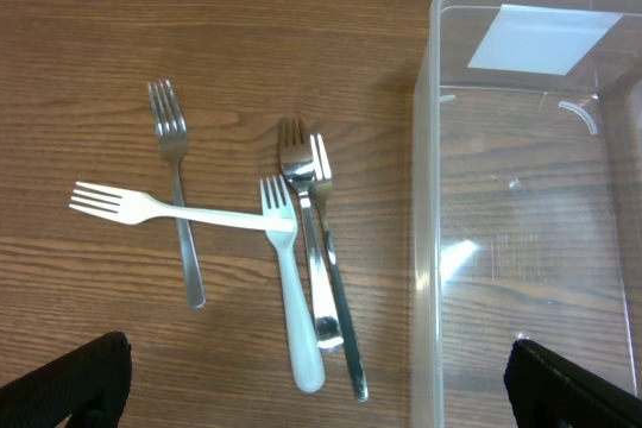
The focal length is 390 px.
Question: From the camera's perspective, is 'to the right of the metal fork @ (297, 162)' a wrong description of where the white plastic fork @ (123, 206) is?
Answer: yes

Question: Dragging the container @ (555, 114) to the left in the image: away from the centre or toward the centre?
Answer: toward the centre

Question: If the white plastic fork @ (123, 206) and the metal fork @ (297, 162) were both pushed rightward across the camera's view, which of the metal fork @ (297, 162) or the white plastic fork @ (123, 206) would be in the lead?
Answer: the metal fork

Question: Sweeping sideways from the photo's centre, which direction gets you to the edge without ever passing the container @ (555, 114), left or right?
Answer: left

